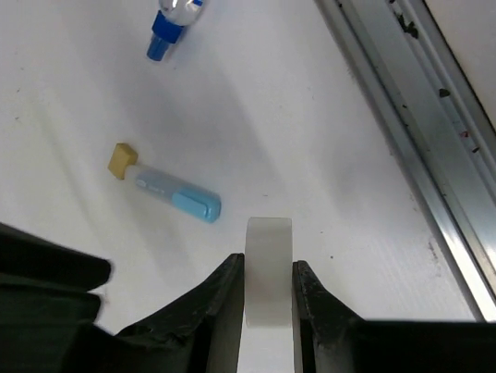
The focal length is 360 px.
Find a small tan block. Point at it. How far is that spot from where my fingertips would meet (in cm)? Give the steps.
Where the fingertips would meet: at (267, 266), depth: about 14.9 cm
Small tan block: at (126, 156), depth: about 36.7 cm
Forward = object depth - fingertip depth = 36.7 - 14.9 = 21.8 cm
Right of the fingertips: about -15.3 cm
Down from the fingertips: about -8.6 cm
Straight-line distance = sqrt(forward^2 + right^2 + down^2) = sqrt(21.8^2 + (-15.3)^2 + (-8.6)^2) = 28.0 cm
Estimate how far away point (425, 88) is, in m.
0.242
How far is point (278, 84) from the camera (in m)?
0.286
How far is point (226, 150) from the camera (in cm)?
32.1
